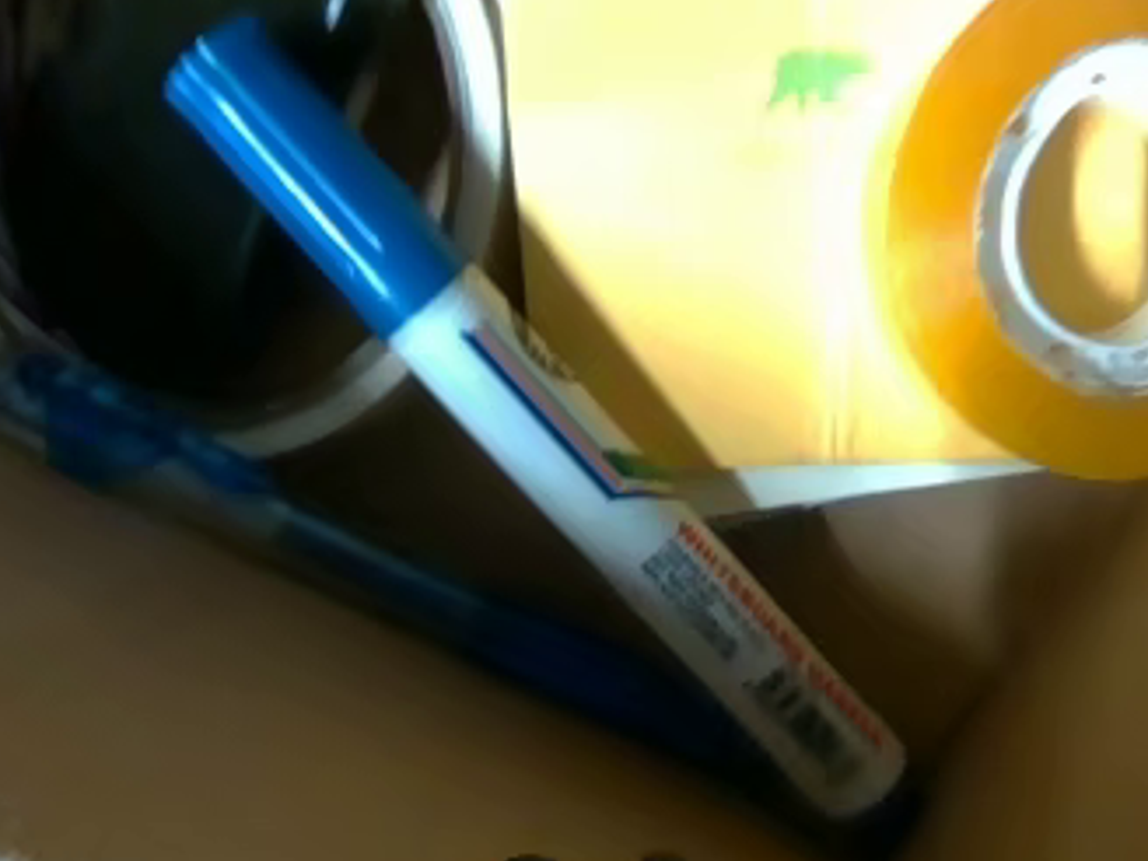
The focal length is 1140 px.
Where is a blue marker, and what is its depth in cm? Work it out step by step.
Pixel: (428, 302)
Edges: (200, 47), (883, 811)
Size in the image = √((883 - 200)² + (811 - 47)²) = 1025 px
Real size ≈ 13.2 cm
Depth = focal length × real size / size in the image = 1140 × 13.2 / 1025 = 14.7 cm
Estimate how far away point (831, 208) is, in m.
0.15
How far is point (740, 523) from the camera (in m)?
0.17
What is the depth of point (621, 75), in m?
0.15
